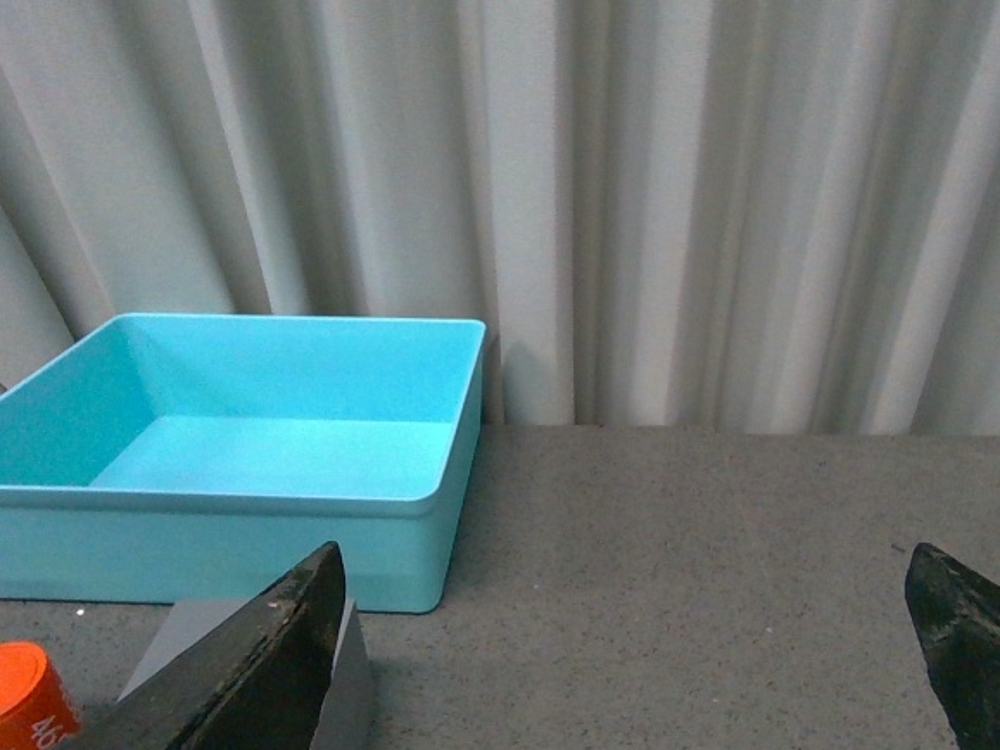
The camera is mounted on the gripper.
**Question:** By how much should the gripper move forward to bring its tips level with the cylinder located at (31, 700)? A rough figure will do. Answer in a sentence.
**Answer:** The axial distance from the jaws to the cylinder located at (31, 700) is 11 cm.

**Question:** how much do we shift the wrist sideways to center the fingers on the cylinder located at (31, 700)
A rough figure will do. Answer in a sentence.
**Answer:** The horizontal offset in the image from the tool tip to the cylinder located at (31, 700) is 23 cm left.

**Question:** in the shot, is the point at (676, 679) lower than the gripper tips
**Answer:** Yes.

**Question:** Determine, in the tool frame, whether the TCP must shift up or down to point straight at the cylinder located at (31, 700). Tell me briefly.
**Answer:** You'd move down.

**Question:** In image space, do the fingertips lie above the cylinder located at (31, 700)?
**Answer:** Yes.

